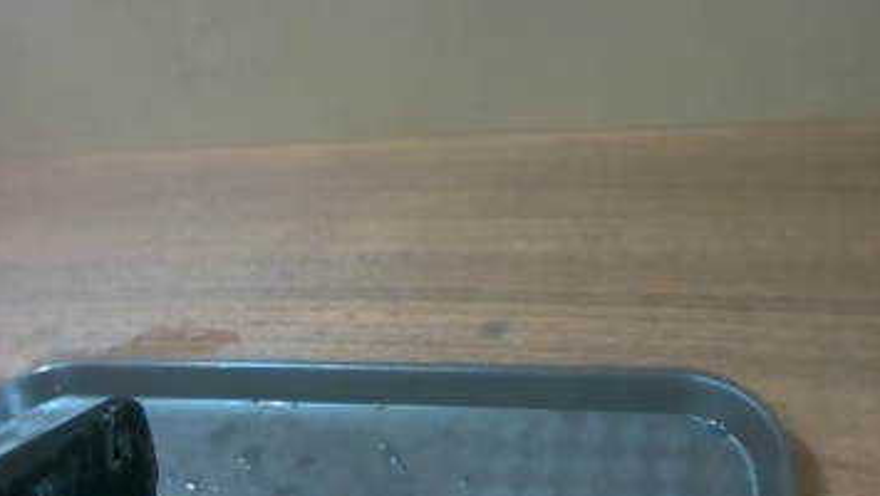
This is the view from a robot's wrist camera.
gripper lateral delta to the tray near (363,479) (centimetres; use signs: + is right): -8
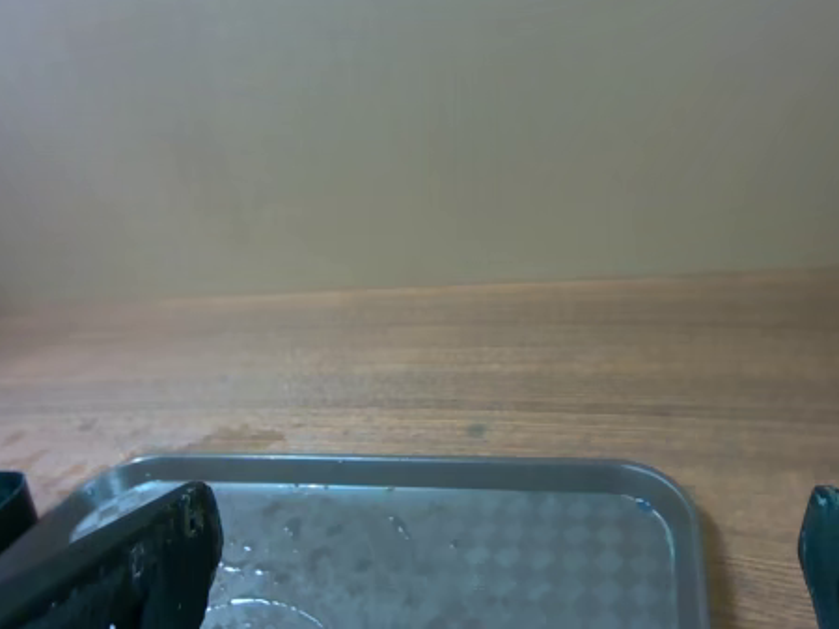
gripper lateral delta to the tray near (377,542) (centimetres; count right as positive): -8
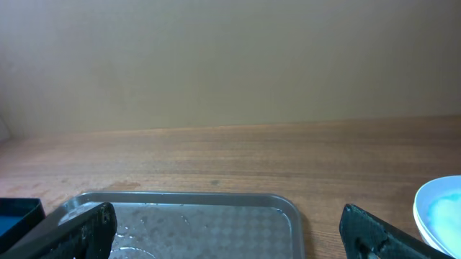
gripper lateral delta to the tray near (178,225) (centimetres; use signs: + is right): -7
